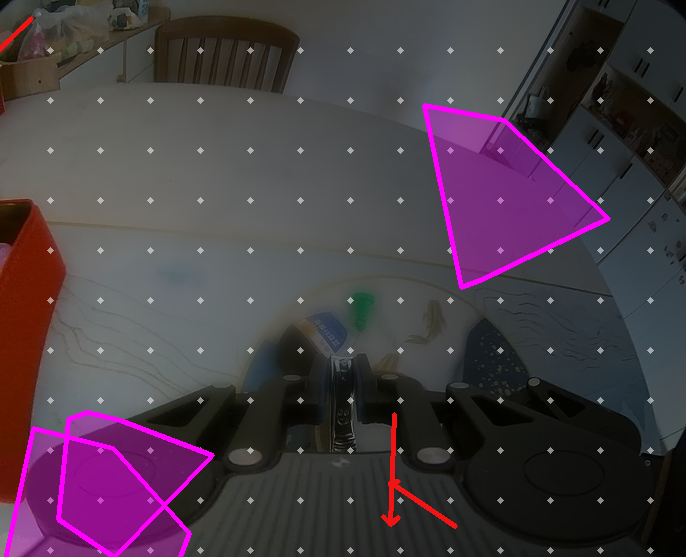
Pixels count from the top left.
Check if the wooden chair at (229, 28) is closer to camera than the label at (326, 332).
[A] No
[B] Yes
A

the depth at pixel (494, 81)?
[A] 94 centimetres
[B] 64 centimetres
A

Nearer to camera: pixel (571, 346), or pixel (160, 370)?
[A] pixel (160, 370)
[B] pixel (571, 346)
A

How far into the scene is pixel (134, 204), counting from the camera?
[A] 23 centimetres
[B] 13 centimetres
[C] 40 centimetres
A

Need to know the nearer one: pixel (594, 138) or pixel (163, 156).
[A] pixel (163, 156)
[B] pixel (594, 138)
A

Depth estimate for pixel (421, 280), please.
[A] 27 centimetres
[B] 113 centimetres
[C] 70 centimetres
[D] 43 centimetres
A

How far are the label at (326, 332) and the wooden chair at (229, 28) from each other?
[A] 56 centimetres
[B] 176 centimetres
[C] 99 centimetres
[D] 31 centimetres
C

